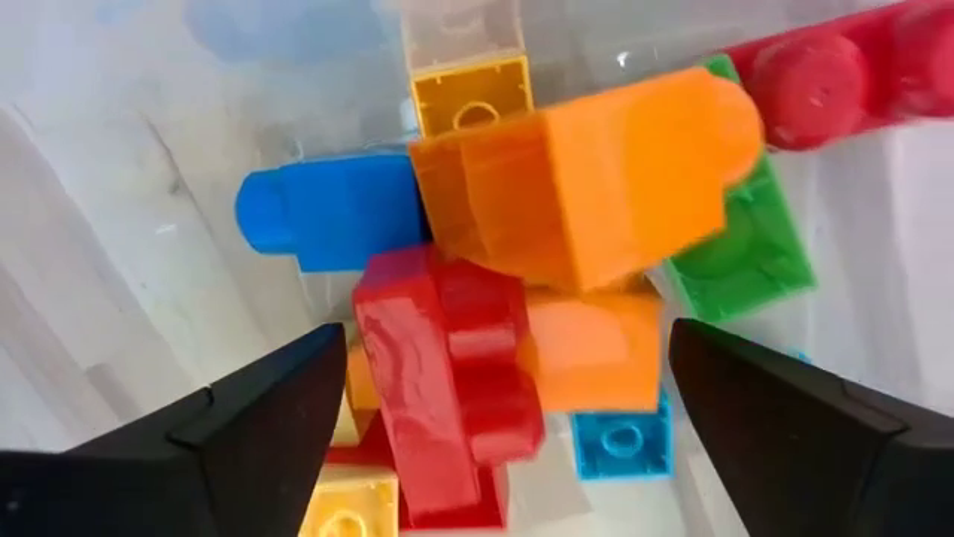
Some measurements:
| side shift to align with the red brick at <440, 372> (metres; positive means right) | -0.02 |
